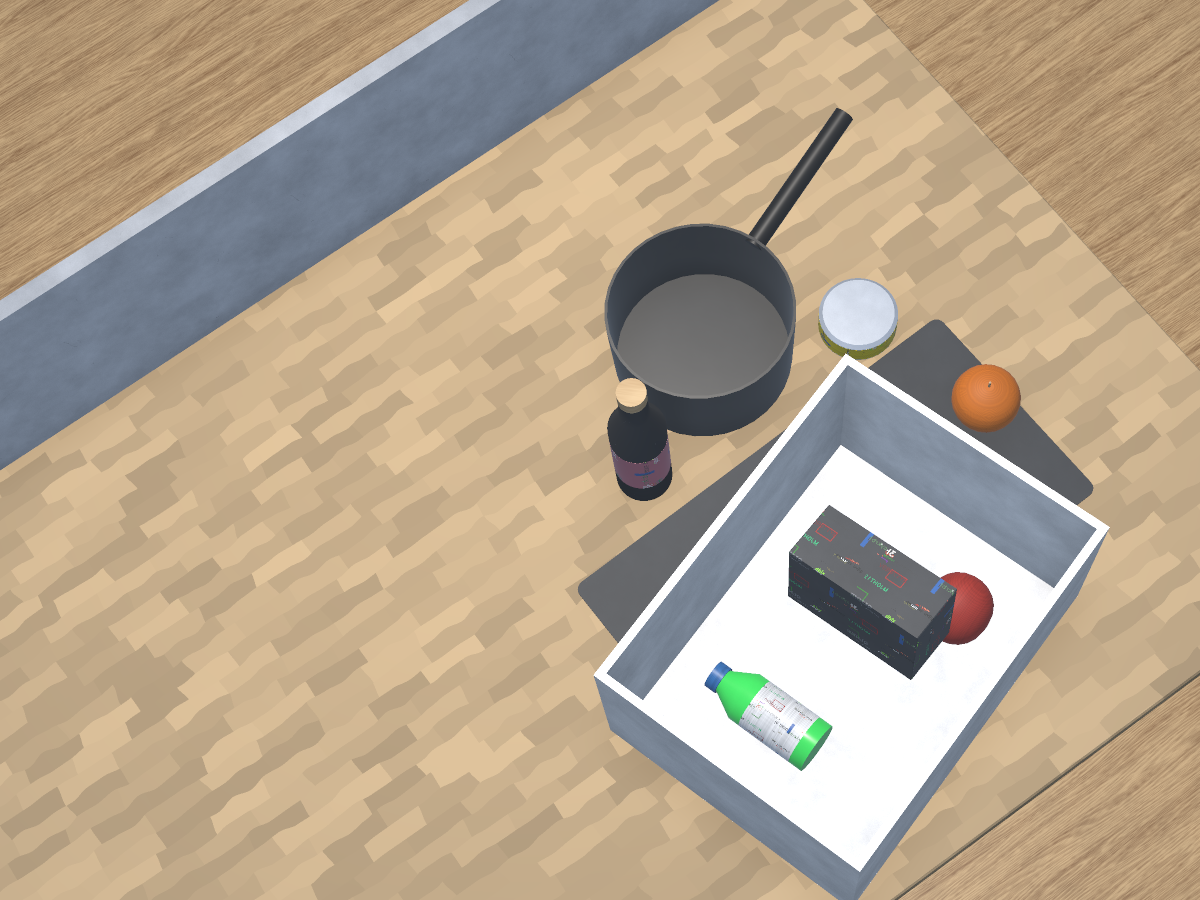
- the bottle near (639, 443) depth from viewpoint: 6.9 feet.
- the can near (858, 318) depth value: 7.4 feet.
- the box near (870, 591) distance from lens: 6.5 feet.
